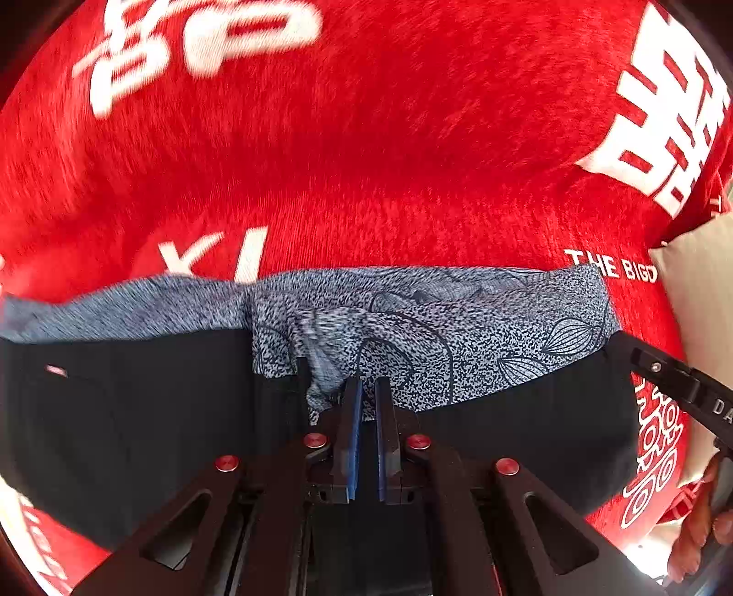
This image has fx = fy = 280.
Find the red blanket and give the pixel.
(367,161)
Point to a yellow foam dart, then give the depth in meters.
Yellow foam dart not visible.
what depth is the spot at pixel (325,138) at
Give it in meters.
About 0.135 m.
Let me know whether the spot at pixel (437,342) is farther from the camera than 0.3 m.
No.
